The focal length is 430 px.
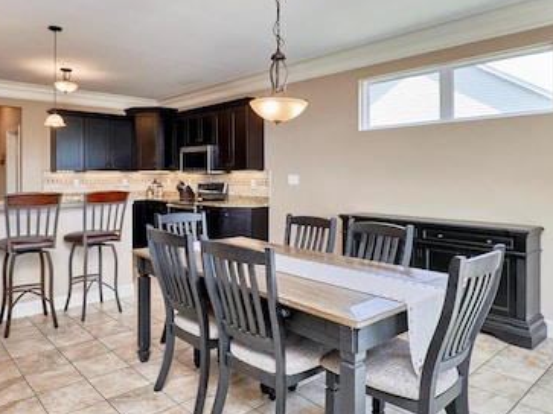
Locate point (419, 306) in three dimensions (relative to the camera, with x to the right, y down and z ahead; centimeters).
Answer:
(56, 39, 182)

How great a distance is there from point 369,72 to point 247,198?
2.42m

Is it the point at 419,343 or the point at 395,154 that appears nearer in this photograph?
the point at 419,343

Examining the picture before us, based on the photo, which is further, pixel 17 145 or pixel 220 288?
pixel 17 145

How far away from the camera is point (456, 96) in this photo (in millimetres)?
4016

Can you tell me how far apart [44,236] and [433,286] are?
281 centimetres

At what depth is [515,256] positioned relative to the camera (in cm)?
335

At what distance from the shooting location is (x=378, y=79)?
14.8 feet

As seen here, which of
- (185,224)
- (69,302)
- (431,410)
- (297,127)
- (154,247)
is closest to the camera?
(431,410)

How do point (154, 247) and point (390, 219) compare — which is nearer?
point (154, 247)

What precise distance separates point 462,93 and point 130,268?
353cm

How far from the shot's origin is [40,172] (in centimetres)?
613

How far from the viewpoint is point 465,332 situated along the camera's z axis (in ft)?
6.02

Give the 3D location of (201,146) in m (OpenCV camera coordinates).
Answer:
(-1.14, -0.91, 6.22)

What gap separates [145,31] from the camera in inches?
147

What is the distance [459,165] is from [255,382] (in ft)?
8.56

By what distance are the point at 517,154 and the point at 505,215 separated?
19.8 inches

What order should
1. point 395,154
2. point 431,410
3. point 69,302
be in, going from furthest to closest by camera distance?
point 395,154, point 69,302, point 431,410

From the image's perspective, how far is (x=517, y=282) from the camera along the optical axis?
337cm

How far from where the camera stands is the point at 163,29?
12.2 ft

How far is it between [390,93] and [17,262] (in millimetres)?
3892

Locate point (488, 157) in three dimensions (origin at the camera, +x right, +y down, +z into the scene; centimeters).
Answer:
(176, -43, 380)

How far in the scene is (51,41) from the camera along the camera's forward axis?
390 centimetres
